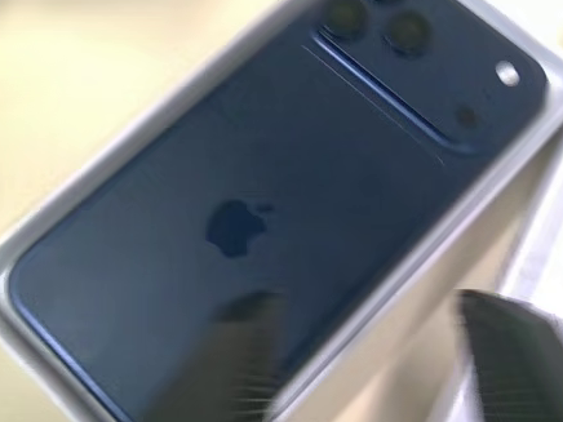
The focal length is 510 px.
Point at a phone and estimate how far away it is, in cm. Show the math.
Location: (422, 114)
Edges: (82, 382), (486, 24)
Size in the image = √((486 - 82)² + (382 - 24)²) = 540 px
Real size ≈ 15.6 cm
Distance from the camera = focal length · real size / size in the image = 510 · 15.6 / 540 = 14.7 cm
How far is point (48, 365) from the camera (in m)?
0.132
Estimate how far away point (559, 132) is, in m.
0.163
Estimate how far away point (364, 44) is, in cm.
15.4
